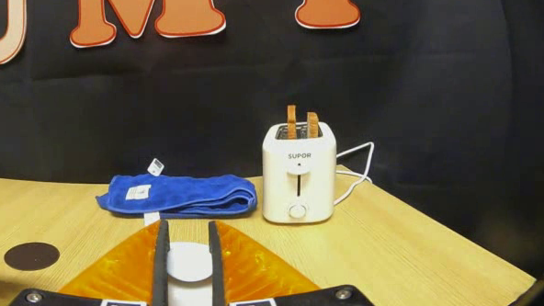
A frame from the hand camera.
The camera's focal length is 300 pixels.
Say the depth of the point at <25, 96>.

498 mm

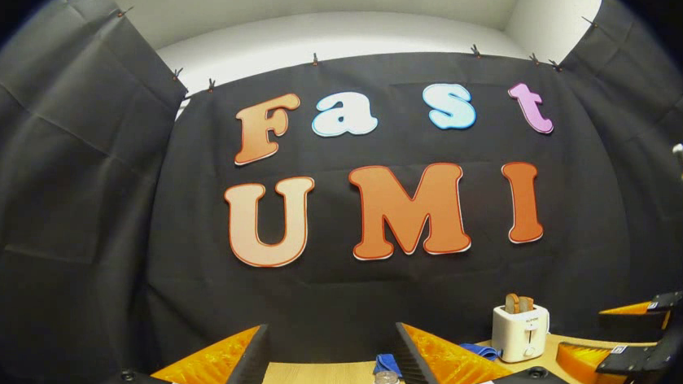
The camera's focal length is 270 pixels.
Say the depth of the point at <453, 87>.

752 mm

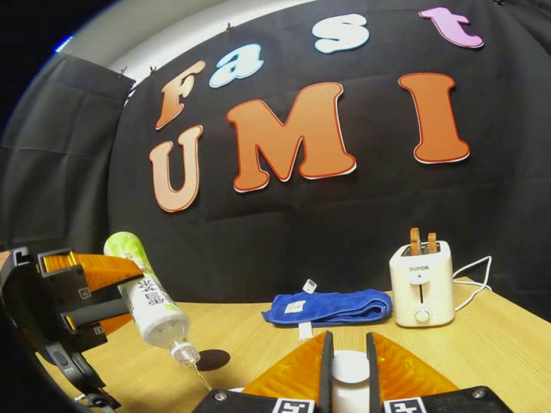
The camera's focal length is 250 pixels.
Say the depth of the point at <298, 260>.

639 mm

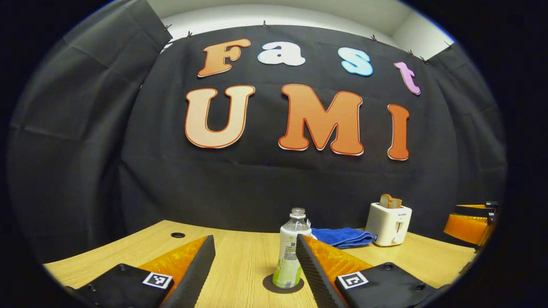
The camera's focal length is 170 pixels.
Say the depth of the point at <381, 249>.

344 mm

